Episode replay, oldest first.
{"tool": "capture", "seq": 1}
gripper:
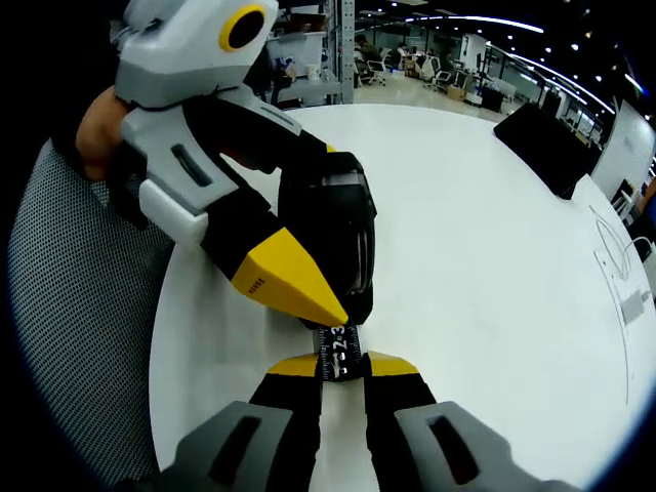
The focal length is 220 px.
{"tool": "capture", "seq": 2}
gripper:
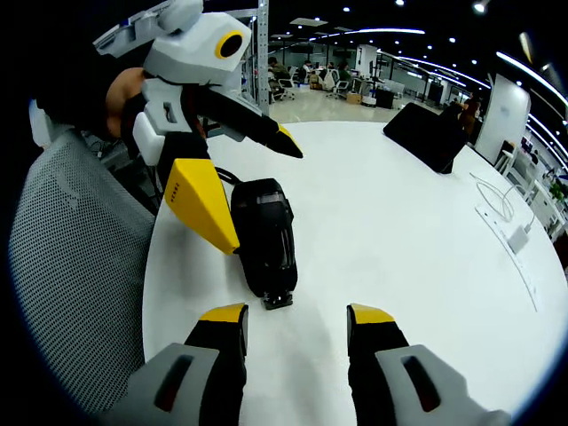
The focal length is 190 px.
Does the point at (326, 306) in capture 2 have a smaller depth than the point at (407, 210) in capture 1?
Yep.
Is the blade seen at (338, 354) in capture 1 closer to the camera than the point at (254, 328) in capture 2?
Yep.
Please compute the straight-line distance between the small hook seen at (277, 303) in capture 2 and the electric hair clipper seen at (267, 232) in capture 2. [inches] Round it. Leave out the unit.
3
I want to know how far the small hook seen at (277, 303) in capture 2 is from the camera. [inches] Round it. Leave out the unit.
6
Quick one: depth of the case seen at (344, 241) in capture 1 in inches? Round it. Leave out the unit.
4
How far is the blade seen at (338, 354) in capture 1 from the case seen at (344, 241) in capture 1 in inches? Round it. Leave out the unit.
3
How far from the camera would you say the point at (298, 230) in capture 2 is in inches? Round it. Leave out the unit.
9
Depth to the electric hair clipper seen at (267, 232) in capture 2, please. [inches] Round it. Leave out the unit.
5
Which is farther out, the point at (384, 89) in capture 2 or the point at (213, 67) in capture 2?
point at (384, 89) in capture 2
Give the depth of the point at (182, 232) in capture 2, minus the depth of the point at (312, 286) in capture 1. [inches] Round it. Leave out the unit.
5
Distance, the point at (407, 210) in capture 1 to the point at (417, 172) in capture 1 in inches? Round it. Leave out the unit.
3
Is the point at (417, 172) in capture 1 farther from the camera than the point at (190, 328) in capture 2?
Yep.
